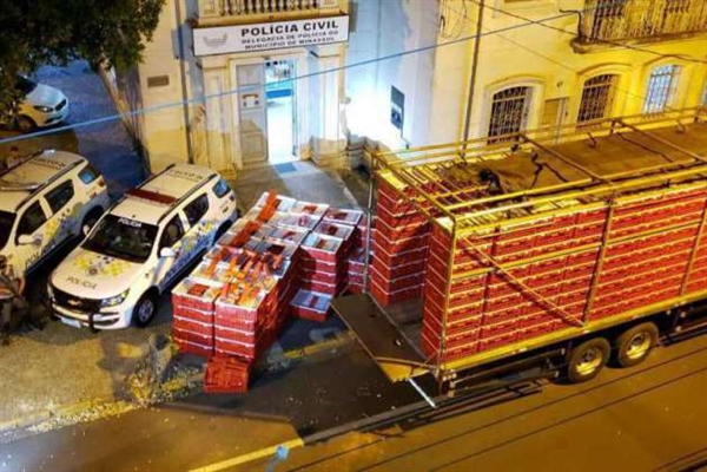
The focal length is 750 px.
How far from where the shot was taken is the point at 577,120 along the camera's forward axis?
18.2 meters

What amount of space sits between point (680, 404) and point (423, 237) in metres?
4.91

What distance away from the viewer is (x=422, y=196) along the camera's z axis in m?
10.6

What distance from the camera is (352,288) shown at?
1389cm

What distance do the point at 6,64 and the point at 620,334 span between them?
1053cm

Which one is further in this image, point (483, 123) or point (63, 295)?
point (483, 123)

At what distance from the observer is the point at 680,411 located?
11.7 metres

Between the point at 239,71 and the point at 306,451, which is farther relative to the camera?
the point at 239,71

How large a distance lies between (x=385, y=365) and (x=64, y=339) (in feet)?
19.7

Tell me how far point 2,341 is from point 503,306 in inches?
335

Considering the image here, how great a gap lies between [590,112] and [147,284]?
11.6 m

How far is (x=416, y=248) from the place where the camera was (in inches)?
445

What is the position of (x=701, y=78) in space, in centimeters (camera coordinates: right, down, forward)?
(882, -398, 1894)

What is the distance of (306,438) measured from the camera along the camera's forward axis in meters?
11.1

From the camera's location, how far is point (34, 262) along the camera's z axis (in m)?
14.1

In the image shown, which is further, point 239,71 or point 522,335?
point 239,71

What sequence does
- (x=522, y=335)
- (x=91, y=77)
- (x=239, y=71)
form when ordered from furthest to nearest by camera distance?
(x=91, y=77) → (x=239, y=71) → (x=522, y=335)

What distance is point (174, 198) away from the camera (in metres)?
14.1

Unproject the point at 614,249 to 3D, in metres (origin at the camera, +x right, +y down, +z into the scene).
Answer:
(3.77, 0.20, 10.79)

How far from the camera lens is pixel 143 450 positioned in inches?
428

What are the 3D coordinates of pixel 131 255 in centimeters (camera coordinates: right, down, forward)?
(-394, 34, 1325)

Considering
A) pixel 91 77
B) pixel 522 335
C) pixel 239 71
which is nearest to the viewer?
pixel 522 335

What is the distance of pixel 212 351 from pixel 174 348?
0.75m
